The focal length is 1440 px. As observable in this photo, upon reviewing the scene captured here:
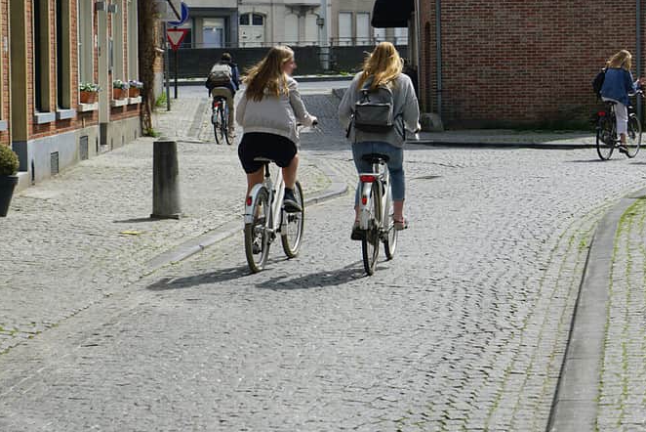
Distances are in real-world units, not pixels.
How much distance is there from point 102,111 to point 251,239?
1344cm

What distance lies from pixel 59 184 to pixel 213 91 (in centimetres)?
1034

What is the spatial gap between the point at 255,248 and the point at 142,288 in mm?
973

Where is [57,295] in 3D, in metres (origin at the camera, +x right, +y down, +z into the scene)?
(-1.80, 0.54, 9.82)

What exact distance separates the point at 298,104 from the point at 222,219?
3.67m

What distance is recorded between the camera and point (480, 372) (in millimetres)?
7249

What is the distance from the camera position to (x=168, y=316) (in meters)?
8.92

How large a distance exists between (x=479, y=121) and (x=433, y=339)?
22.7 m

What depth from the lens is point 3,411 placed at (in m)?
6.50

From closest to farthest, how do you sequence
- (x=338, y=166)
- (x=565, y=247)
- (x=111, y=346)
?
(x=111, y=346) < (x=565, y=247) < (x=338, y=166)

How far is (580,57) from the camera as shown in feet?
98.9

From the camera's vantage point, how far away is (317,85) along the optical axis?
5349 cm

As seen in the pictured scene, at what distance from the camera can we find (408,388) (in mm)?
6856

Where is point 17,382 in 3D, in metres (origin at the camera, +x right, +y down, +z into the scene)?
(-1.50, 0.82, 7.13)

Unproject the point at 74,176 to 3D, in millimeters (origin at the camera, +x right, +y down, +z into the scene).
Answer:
(-3273, -522, 19071)

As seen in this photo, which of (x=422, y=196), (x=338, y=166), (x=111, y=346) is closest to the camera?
(x=111, y=346)

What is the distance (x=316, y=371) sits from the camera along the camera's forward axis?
7232mm

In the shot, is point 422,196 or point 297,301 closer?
point 297,301

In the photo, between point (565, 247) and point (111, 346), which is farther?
point (565, 247)

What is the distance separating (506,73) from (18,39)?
14592mm

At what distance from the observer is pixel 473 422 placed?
20.5 feet

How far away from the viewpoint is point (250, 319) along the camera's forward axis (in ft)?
28.7

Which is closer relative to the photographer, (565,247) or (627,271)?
(627,271)
